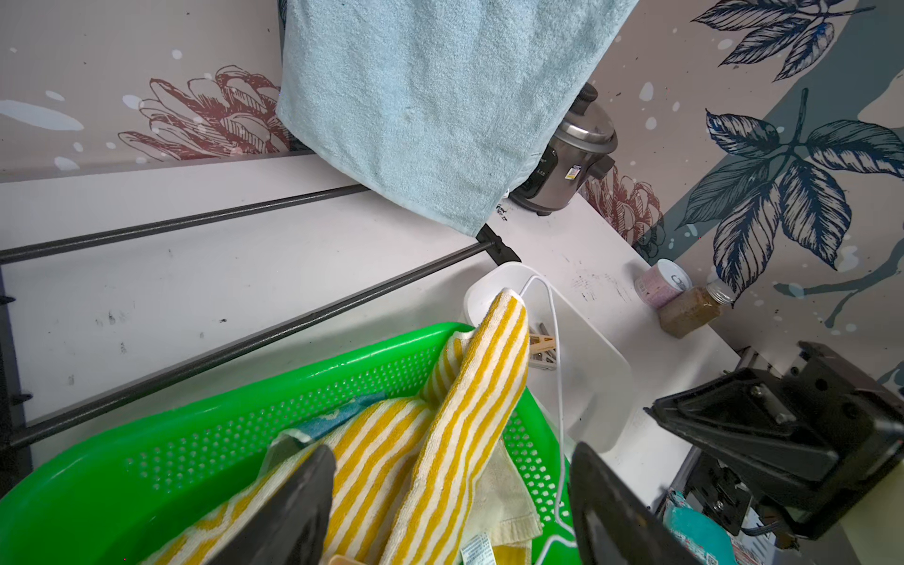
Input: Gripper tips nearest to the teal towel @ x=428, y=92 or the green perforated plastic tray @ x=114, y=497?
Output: The green perforated plastic tray is nearer.
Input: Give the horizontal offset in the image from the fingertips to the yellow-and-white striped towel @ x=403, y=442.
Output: Probably 4.2 centimetres left.
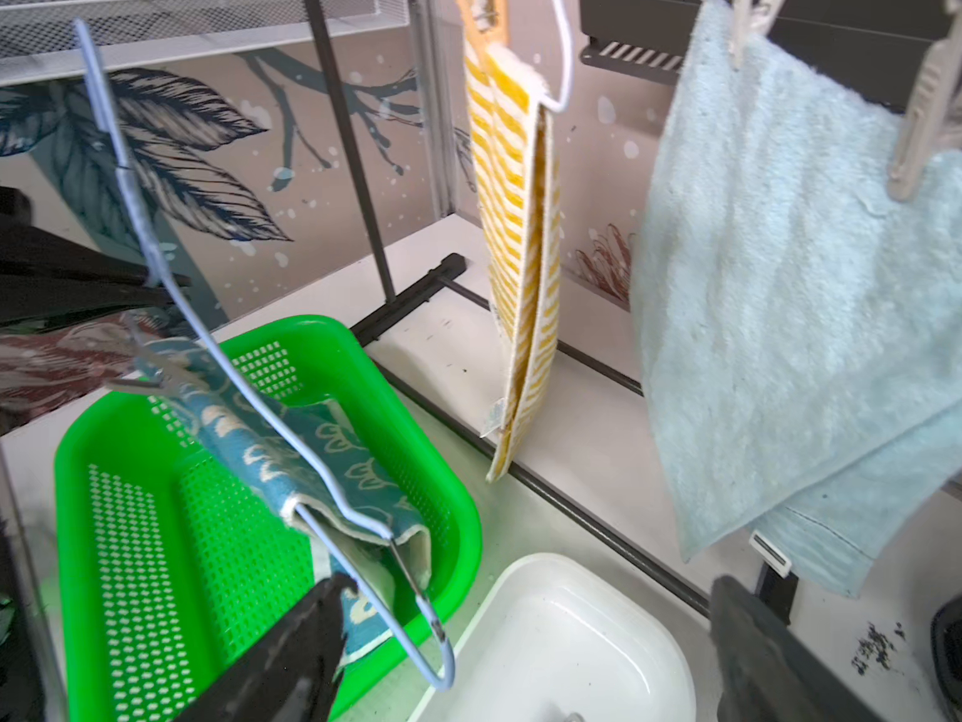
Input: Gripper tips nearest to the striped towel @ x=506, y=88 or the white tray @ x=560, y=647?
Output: The striped towel is nearer.
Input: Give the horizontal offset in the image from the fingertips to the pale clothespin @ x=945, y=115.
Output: Probably 16.2 centimetres right.
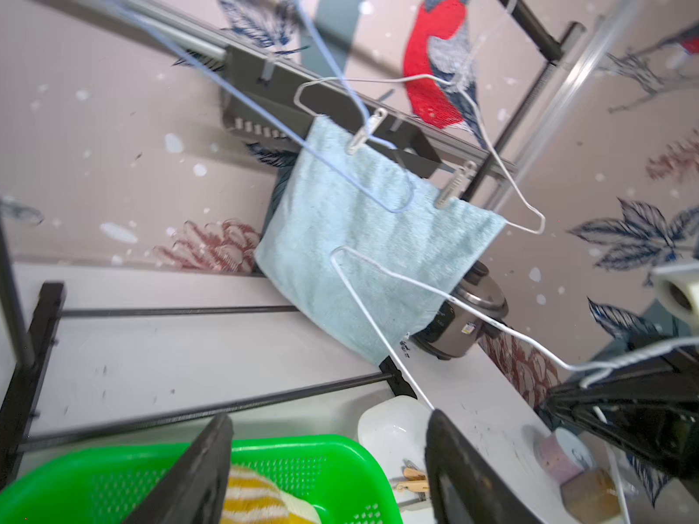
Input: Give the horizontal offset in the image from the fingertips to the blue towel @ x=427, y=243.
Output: Probably 15.5 centimetres right.
